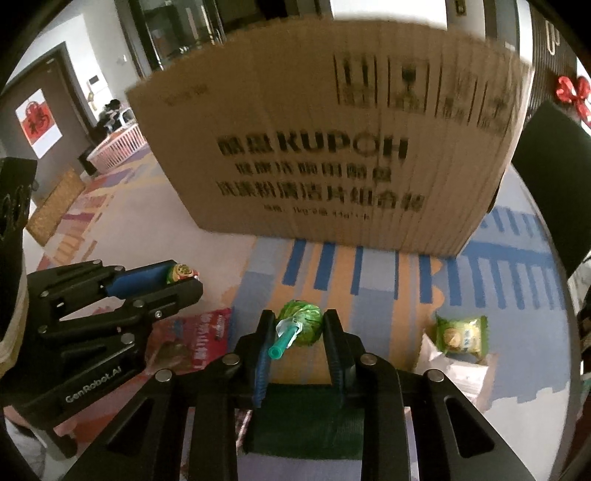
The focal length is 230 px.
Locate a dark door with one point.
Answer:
[39, 124]

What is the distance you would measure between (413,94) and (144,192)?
37.3cm

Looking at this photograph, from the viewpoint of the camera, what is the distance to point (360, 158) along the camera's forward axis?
0.339ft

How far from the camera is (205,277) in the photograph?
0.586 feet

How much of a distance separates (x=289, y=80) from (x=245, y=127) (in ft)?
0.12

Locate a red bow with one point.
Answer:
[573, 94]

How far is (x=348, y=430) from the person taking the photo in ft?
0.31

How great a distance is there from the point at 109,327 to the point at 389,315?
0.523 feet

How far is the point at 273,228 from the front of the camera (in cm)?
17.5

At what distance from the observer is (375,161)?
10.2 centimetres

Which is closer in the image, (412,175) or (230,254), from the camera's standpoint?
(412,175)

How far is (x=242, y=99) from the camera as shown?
0.09 metres

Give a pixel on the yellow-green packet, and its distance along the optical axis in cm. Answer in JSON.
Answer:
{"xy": [460, 335], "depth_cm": 10.5}

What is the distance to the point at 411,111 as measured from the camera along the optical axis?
74 millimetres

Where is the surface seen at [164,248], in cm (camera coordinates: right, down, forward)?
(-14.1, -0.6, 20.8)

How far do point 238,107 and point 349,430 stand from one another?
0.18 meters

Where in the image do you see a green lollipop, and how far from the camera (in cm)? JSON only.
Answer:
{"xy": [301, 326], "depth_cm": 10.2}

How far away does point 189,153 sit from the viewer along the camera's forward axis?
0.412 ft

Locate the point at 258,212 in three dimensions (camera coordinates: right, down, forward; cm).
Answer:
(-3.0, -3.1, 16.3)

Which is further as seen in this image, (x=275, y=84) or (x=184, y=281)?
(x=184, y=281)

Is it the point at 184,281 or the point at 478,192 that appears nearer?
the point at 478,192
